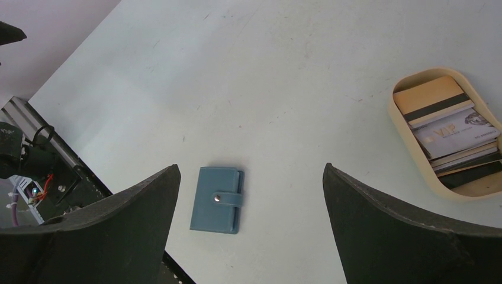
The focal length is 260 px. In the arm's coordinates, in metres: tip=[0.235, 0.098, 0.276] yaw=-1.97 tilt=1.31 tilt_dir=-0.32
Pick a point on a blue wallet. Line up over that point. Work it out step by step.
Blue wallet: pixel (218, 196)
Spot straight below the gripper: (298, 221)
Gap right in the picture ≈ -0.120 m
Gap up in the picture ≈ 0.038 m
Picture right, in the arm's axes = (cos(yaw), sin(yaw)) = (cos(-1.97), sin(-1.97)) = (-0.389, -0.921)
Picture up, in the arm's axes = (-sin(yaw), cos(yaw)) = (0.921, -0.389)
Move = gap right × picture right + gap up × picture up = -0.120 × (-0.389, -0.921) + 0.038 × (0.921, -0.389) = (0.082, 0.096) m
Goal = tip + move = (0.235, 0.098) + (0.082, 0.096) = (0.317, 0.194) m
Length of the move = √(0.082² + 0.096²) = 0.126 m
Lined up before moving (within 0.02 m)? 0.126 ≥ 0.02, so no
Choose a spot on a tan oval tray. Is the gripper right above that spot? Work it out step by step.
Tan oval tray: pixel (485, 187)
Spot straight below the gripper: (298, 221)
Gap right in the picture ≈ 0.246 m
Gap up in the picture ≈ 0.033 m
Picture right, in the arm's axes = (cos(yaw), sin(yaw)) = (cos(-1.97), sin(-1.97)) = (-0.389, -0.921)
Picture up, in the arm's axes = (-sin(yaw), cos(yaw)) = (0.921, -0.389)
Move = gap right × picture right + gap up × picture up = 0.246 × (-0.389, -0.921) + 0.033 × (0.921, -0.389) = (-0.065, -0.239) m
Goal = tip + move = (0.235, 0.098) + (-0.065, -0.239) = (0.170, -0.141) m
Length of the move = √((-0.065)² + (-0.239)²) = 0.248 m
Lined up (within 0.02 m)? 0.248 ≥ 0.02, so no
